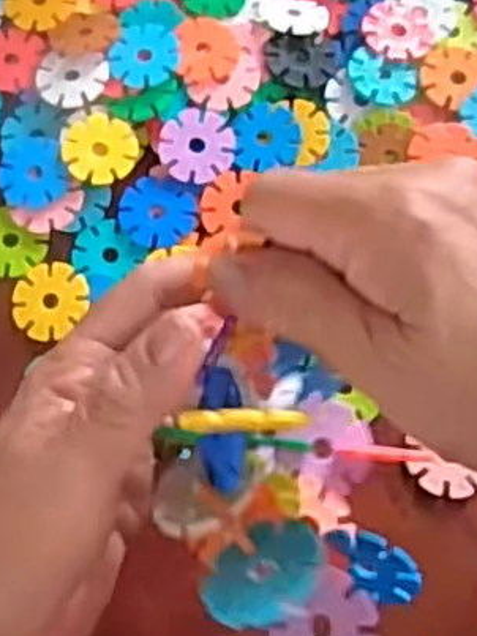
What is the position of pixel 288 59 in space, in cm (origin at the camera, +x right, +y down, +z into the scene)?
(2.1, -11.3, 43.3)

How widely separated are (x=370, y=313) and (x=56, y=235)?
0.198 metres

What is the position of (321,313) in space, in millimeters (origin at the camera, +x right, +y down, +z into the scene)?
(20, -2, 253)

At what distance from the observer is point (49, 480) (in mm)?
261

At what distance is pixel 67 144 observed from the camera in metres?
0.413

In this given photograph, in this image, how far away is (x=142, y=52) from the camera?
424 millimetres

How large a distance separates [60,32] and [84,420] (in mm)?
236

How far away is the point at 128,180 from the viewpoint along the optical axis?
418mm

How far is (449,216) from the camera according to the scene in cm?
24.5

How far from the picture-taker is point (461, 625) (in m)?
0.380

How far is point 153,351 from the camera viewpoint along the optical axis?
0.852ft

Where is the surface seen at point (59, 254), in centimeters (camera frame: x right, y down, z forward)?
(-7.4, -2.6, 41.0)

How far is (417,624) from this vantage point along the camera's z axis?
0.378m

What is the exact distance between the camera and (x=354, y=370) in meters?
0.248
